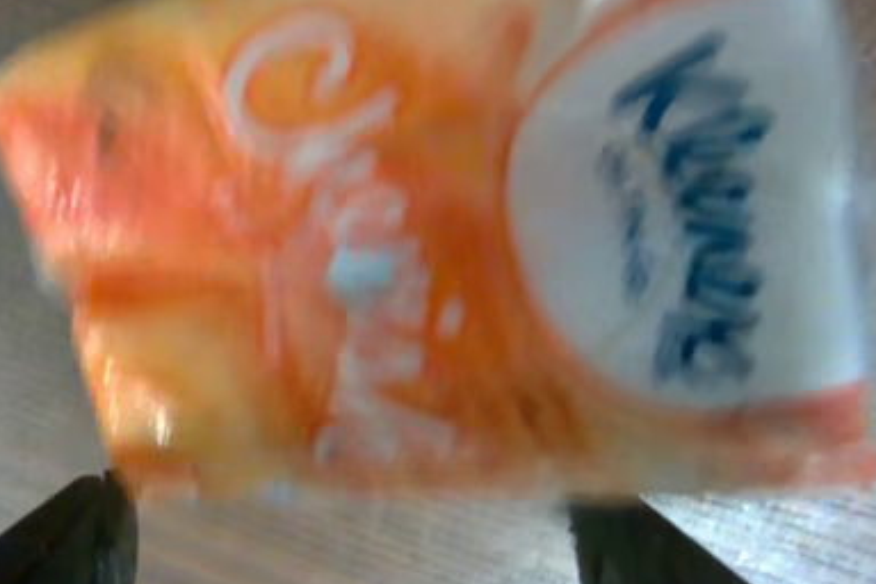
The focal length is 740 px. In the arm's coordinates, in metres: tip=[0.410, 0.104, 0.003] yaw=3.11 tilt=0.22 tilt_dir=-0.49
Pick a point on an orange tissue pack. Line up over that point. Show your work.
Orange tissue pack: pixel (414, 185)
Spot straight below the gripper: (353, 474)
Offset right in the image ~ 0.008 m
Offset up in the image ~ 0.046 m
Image right, in the arm's axes = (cos(yaw), sin(yaw)) = (cos(3.11), sin(3.11)) = (-1.000, 0.032)
Image up, in the arm's axes = (-sin(yaw), cos(yaw)) = (-0.032, -1.000)
Move = offset right * image right + offset up * image up = 0.008 * (-1.000, 0.032) + 0.046 * (-0.032, -1.000) = (-0.009, -0.046) m
Target = tip + move = (0.410, 0.104) + (-0.009, -0.046) = (0.401, 0.058) m
Distance to move = sqrt((-0.009)**2 + (-0.046)**2) = 0.047 m
Lined up before the move (within 0.02 m)? 0.047 >= 0.02, so no
